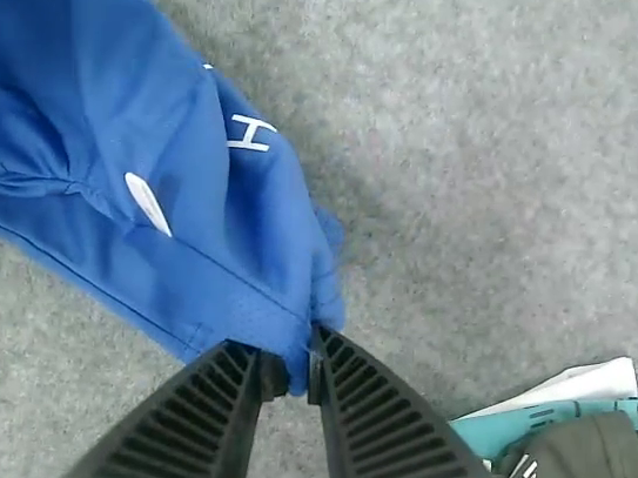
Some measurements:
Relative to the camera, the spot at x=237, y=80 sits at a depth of 280 mm.
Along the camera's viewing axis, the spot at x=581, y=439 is 281 mm out.
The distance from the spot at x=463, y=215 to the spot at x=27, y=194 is 226 mm.
